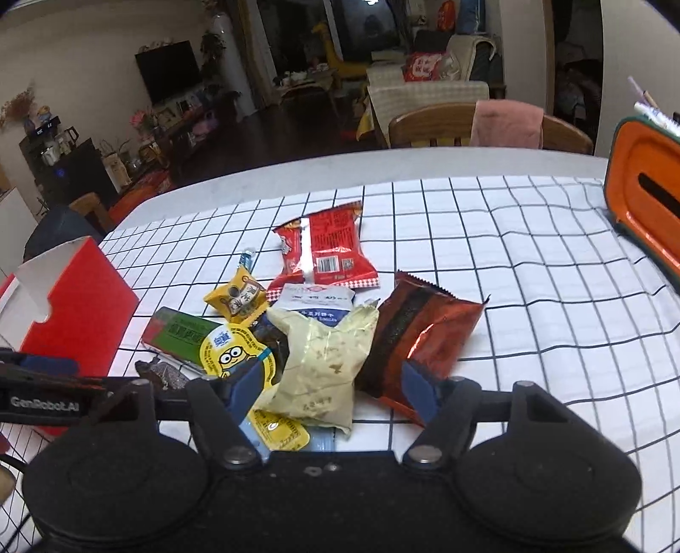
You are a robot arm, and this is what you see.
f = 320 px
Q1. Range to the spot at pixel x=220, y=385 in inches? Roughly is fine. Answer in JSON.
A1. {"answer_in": 4}

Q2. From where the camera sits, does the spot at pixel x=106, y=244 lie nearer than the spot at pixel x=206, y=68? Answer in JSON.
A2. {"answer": true}

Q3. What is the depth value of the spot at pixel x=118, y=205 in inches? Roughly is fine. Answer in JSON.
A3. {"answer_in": 69}

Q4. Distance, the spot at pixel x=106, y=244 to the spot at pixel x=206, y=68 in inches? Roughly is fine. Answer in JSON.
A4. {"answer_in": 162}

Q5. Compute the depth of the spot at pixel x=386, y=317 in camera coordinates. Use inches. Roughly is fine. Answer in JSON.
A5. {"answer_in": 8}

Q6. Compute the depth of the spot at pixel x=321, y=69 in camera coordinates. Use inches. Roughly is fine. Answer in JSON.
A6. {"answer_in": 120}

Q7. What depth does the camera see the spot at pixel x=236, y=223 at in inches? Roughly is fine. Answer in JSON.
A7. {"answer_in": 16}

